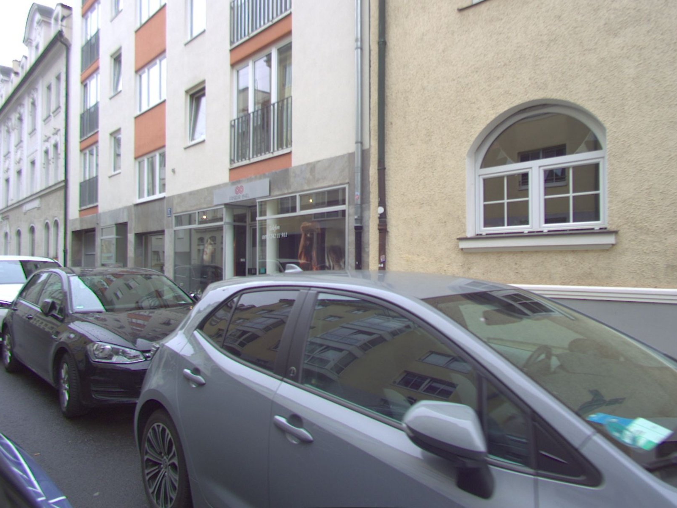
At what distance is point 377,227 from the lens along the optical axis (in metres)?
6.75

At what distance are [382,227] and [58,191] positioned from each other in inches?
750

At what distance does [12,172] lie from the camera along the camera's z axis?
27222mm

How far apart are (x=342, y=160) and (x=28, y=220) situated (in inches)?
941

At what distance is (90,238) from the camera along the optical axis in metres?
18.3

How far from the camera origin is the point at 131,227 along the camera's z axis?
45.6 ft

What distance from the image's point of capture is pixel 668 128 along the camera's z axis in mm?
4146

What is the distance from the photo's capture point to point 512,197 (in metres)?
5.53

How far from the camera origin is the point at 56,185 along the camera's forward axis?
64.3 ft

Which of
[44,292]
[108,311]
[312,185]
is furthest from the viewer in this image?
[312,185]

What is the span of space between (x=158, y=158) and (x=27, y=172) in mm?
16786

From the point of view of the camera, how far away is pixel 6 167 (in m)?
28.6

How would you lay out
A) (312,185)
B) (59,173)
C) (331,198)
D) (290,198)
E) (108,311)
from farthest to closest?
1. (59,173)
2. (290,198)
3. (331,198)
4. (312,185)
5. (108,311)

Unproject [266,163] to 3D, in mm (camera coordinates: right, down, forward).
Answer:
(-1487, -1843, 8893)

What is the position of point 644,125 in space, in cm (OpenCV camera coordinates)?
(324, -132, 431)

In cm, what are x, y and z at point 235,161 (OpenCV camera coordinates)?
(-236, -206, 981)

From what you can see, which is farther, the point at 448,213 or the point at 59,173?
the point at 59,173

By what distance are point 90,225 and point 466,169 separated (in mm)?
15736

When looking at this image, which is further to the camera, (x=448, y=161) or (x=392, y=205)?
(x=392, y=205)

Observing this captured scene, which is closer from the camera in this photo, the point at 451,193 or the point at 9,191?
the point at 451,193

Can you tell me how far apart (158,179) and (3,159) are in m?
22.6

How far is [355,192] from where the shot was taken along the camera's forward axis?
23.5 feet

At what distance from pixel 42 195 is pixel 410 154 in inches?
864
